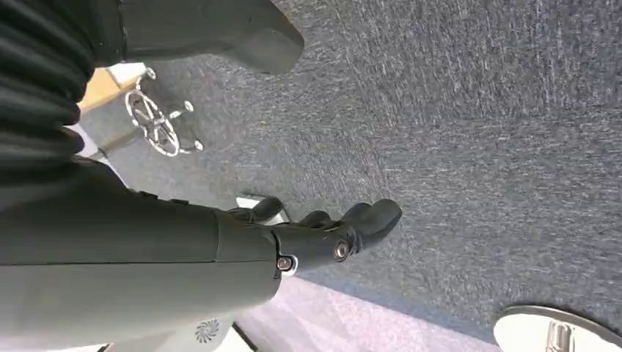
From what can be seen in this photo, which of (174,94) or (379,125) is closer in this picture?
(379,125)

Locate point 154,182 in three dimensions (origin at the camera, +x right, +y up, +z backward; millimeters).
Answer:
(-903, -23, -1817)

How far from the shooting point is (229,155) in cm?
117.3

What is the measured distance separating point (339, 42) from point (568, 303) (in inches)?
31.77

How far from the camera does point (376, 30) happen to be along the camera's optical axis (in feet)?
1.983

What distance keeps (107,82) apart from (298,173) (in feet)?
2.577

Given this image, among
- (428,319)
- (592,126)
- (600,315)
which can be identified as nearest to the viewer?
(592,126)

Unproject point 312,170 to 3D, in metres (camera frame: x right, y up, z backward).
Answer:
(0.001, 0.024, -0.968)

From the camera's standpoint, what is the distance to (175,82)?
1.081 metres

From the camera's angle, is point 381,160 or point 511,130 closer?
point 511,130

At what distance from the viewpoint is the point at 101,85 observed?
44.43 inches

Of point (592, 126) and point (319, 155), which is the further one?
point (319, 155)

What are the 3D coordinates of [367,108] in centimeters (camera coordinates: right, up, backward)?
(12.8, 16.0, -72.3)

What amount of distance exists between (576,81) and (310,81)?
0.505 meters

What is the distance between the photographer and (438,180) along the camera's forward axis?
0.737m

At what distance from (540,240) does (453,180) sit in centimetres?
22.1

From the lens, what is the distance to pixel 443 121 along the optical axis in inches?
25.33

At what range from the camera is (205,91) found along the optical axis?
3.332 feet

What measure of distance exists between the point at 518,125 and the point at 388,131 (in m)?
0.256

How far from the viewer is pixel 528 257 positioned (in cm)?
72.8

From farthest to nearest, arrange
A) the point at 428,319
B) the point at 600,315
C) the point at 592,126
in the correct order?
the point at 428,319 → the point at 600,315 → the point at 592,126

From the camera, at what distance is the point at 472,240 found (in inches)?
31.10

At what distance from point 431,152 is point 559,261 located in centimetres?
36.8
